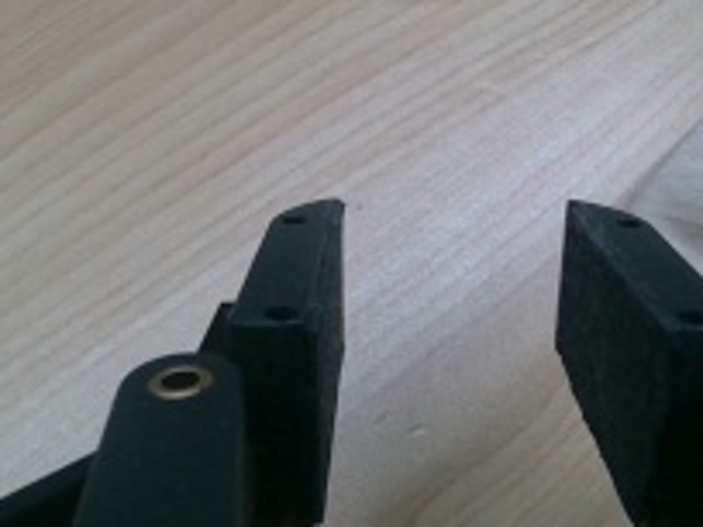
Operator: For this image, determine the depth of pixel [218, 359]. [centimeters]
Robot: Approximately 7.5cm.
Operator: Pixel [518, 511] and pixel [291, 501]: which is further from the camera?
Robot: Pixel [518, 511] lies farther out.
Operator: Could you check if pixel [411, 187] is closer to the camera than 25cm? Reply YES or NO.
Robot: YES
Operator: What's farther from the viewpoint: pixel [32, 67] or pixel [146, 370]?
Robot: It's pixel [32, 67].
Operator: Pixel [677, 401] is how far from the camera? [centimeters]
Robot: Pixel [677, 401] sits about 7.4cm away.
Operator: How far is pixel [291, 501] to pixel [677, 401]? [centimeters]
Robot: They're about 4.1cm apart.
